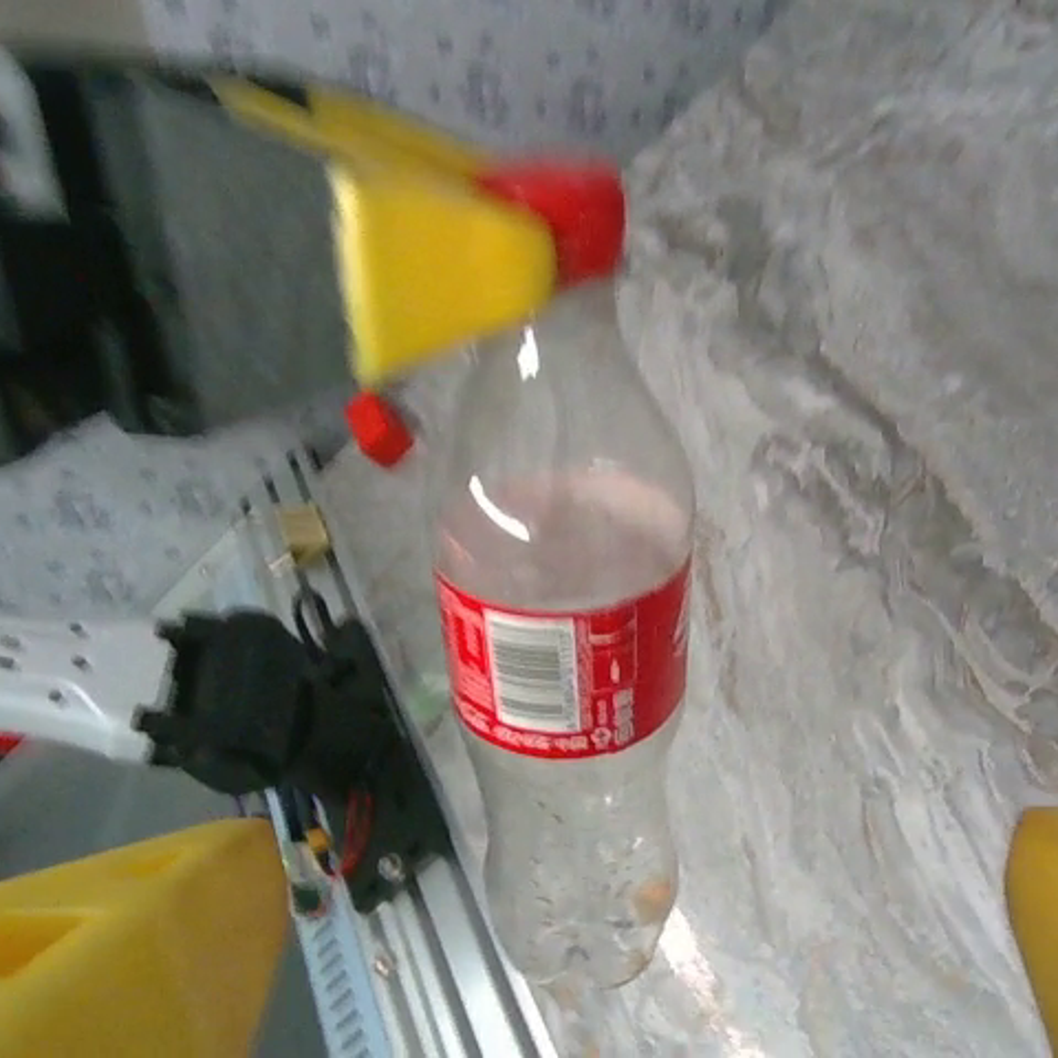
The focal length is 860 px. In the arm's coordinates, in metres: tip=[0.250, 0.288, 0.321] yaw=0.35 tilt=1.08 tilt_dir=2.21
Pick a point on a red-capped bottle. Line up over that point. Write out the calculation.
Red-capped bottle: at (563, 497)
Going straight down, the gripper lands at: (1041, 997)
Offset right in the picture ≈ -0.040 m
Offset up in the picture ≈ 0.085 m
Picture right, in the arm's axes = (cos(yaw), sin(yaw)) = (cos(0.35), sin(0.35)) = (0.939, 0.343)
Picture up, in the arm's axes = (-sin(yaw), cos(yaw)) = (-0.343, 0.939)
Move = offset right × picture right + offset up × picture up = -0.040 × (0.939, 0.343) + 0.085 × (-0.343, 0.939) = (-0.067, 0.066) m
Goal = tip + move = (0.250, 0.288) + (-0.067, 0.066) = (0.183, 0.354) m
Distance to move = √((-0.067)² + 0.066²) = 0.094 m
Lined up to begin with (within 0.02 m)? 0.094 ≥ 0.02, so no
